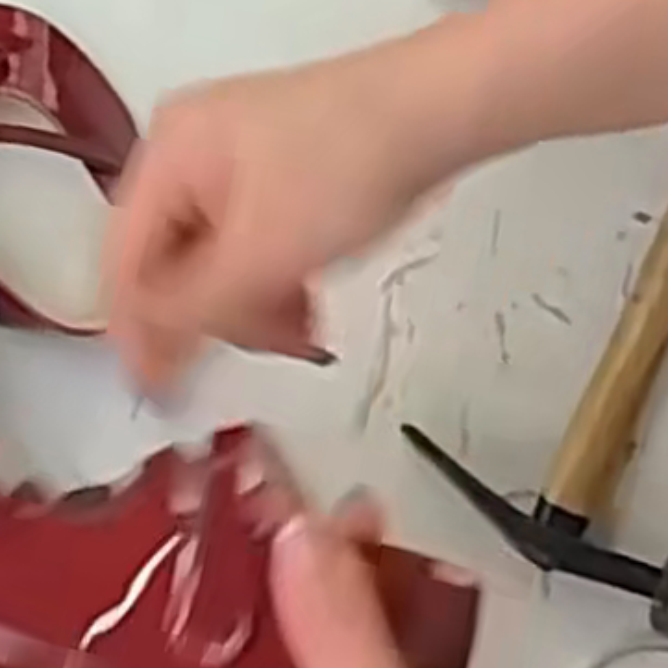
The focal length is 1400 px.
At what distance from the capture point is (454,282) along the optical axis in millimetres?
652

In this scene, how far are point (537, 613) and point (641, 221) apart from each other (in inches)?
7.24

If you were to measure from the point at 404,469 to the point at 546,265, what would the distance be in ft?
0.38

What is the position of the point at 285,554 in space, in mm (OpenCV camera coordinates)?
(-12, 54, 352)

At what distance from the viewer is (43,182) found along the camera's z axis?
57.5 centimetres

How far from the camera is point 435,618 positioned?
373mm

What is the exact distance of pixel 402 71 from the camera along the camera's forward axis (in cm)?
37.5

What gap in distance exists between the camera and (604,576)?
62.0cm

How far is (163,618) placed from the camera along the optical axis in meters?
0.35

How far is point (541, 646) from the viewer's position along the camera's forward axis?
2.073 feet

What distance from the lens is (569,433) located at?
0.63 metres

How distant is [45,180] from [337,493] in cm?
19.0

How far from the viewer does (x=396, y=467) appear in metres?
0.64

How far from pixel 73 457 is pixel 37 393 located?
0.03 meters

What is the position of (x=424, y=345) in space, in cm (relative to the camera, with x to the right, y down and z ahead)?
(4.0, 0.5, 64.6)

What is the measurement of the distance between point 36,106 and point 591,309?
10.54 inches

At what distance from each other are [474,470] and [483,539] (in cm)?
3.0

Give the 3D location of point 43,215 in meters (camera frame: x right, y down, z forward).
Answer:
(-0.122, -0.049, 0.577)
